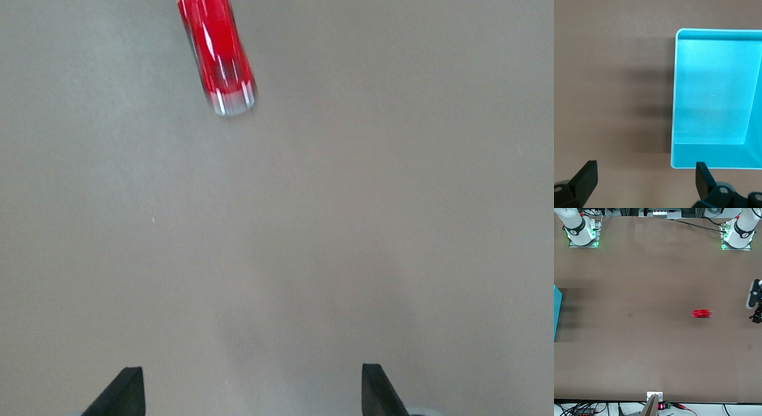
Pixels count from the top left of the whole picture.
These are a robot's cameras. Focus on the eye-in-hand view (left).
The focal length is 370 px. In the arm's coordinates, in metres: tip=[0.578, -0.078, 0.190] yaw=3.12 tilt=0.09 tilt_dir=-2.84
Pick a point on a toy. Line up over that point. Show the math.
Toy: pixel (217, 55)
Going straight down, the gripper lands at: (250, 283)
Offset right in the picture ≈ -0.026 m
Offset up in the picture ≈ 0.210 m
Picture right, in the arm's axes = (cos(yaw), sin(yaw)) = (cos(3.12), sin(3.12)) = (-1.000, 0.022)
Picture up, in the arm's axes = (-sin(yaw), cos(yaw)) = (-0.022, -1.000)
Move = offset right * picture right + offset up * picture up = -0.026 * (-1.000, 0.022) + 0.210 * (-0.022, -1.000) = (0.021, -0.211) m
Target = tip + move = (0.578, -0.078) + (0.021, -0.211) = (0.599, -0.289) m
Length of the move = sqrt(0.021^2 + (-0.211)^2) = 0.212 m
Lined up to begin with (within 0.02 m)? 0.212 >= 0.02, so no
